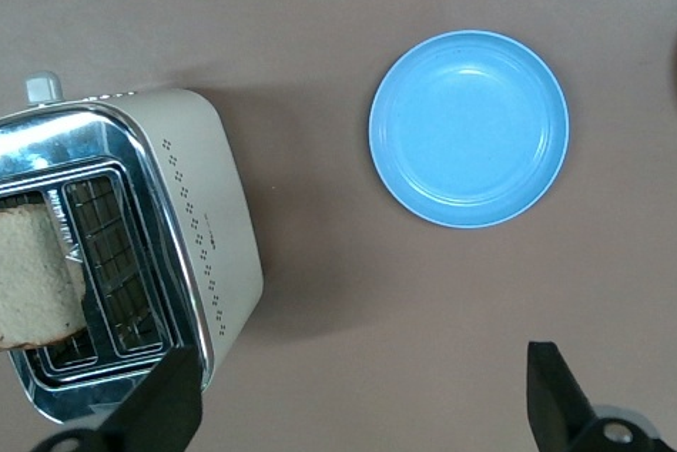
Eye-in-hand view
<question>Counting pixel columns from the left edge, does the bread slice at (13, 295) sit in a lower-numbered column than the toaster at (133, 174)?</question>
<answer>Yes</answer>
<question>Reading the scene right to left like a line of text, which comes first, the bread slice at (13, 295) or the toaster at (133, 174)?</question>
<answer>The toaster</answer>
